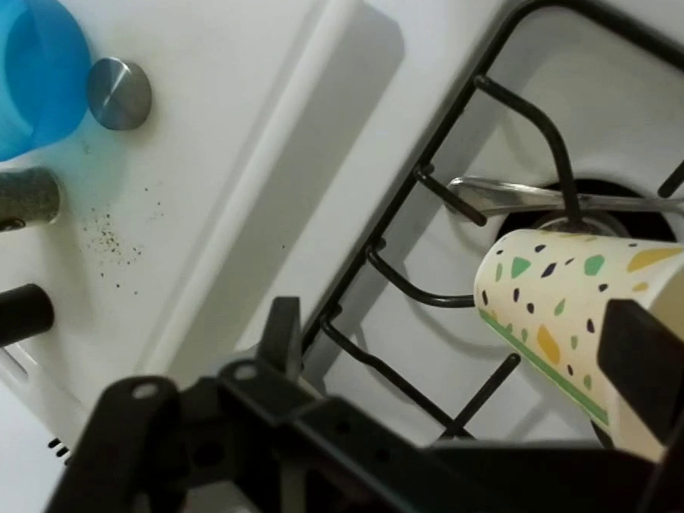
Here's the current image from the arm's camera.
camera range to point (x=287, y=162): 13.9 inches.
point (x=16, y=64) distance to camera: 15.8 inches.
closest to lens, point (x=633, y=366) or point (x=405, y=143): Point (x=633, y=366).
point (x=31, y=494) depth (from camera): 17.9 inches.
